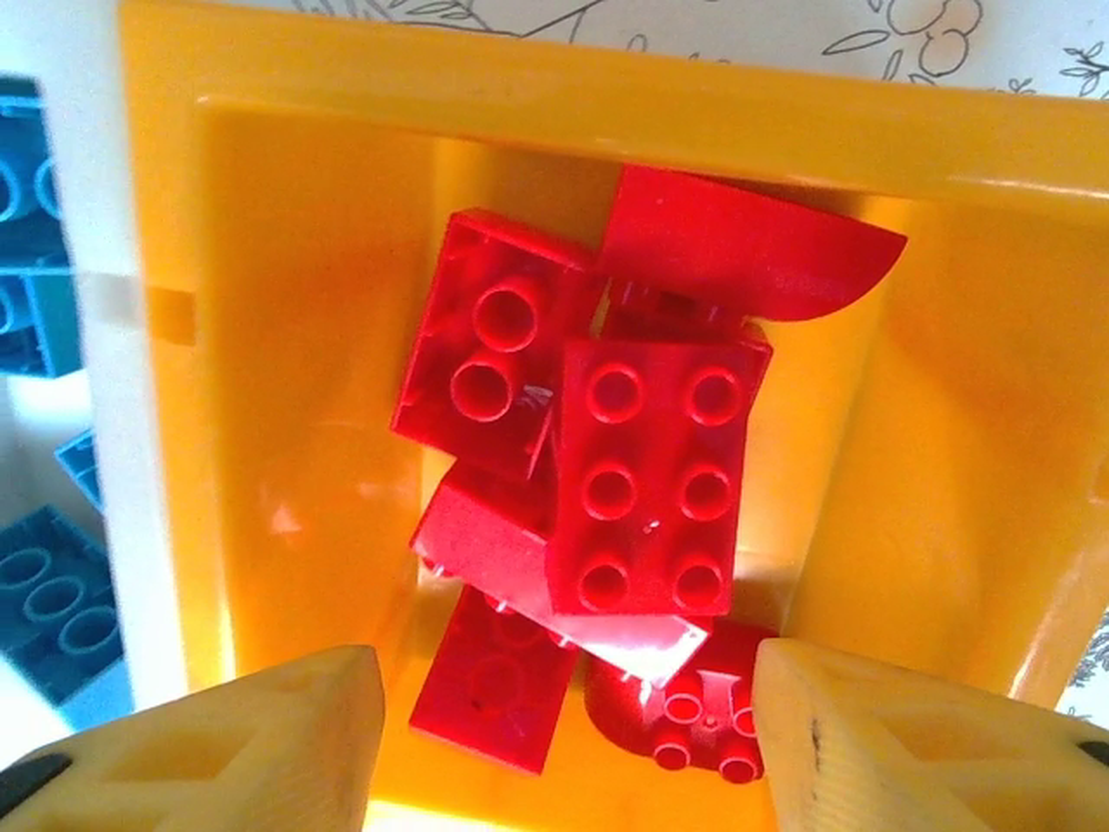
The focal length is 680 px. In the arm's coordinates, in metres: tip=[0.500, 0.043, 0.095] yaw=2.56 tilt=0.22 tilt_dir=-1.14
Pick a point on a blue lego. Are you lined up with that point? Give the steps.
Blue lego: pixel (59, 628)
Spot straight below the gripper: (589, 587)
Error right in the picture ≈ -0.132 m
Error up in the picture ≈ -0.034 m
Picture right, in the arm's axes = (cos(yaw), sin(yaw)) = (cos(2.56), sin(2.56)) = (-0.836, 0.549)
Picture up, in the arm's axes = (-sin(yaw), cos(yaw)) = (-0.549, -0.836)
Move = error right * picture right + error up * picture up = -0.132 * (-0.836, 0.549) + (-0.034) * (-0.549, -0.836) = (0.129, -0.044) m
Goal = tip + move = (0.500, 0.043) + (0.129, -0.044) = (0.629, -0.001) m
Length of the move = sqrt(0.129^2 + (-0.044)^2) = 0.136 m
Lined up (within 0.02 m)? 0.136 >= 0.02, so no
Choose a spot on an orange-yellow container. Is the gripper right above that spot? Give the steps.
Orange-yellow container: pixel (929, 434)
Spot straight below the gripper: (589, 587)
Error right in the picture ≈ 0.054 m
Error up in the picture ≈ 0.025 m
Picture right, in the arm's axes = (cos(yaw), sin(yaw)) = (cos(2.56), sin(2.56)) = (-0.836, 0.549)
Picture up, in the arm's axes = (-sin(yaw), cos(yaw)) = (-0.549, -0.836)
Move = error right * picture right + error up * picture up = 0.054 * (-0.836, 0.549) + 0.025 * (-0.549, -0.836) = (-0.059, 0.009) m
Goal = tip + move = (0.500, 0.043) + (-0.059, 0.009) = (0.441, 0.052) m
Length of the move = sqrt((-0.059)^2 + 0.009^2) = 0.060 m
Lined up (within 0.02 m)? 0.060 >= 0.02, so no
